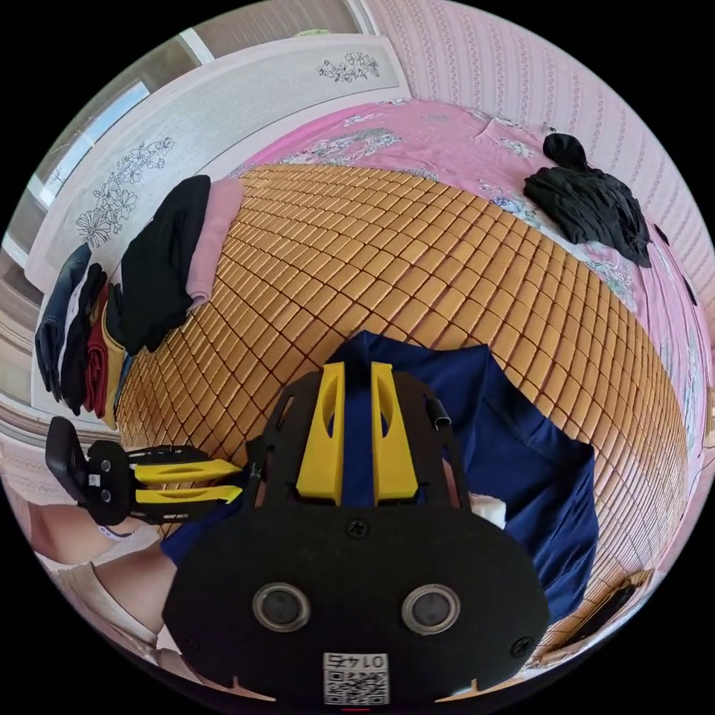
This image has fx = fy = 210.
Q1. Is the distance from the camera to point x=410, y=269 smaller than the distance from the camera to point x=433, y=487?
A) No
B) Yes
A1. A)

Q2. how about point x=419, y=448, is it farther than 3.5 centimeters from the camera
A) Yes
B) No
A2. A)

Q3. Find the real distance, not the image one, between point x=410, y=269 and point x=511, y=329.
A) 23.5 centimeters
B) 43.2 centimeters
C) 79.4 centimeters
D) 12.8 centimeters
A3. D)

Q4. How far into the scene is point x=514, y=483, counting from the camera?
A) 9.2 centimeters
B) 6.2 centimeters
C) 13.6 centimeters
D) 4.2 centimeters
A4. C)

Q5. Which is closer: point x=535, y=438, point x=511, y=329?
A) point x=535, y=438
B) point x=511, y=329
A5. A)

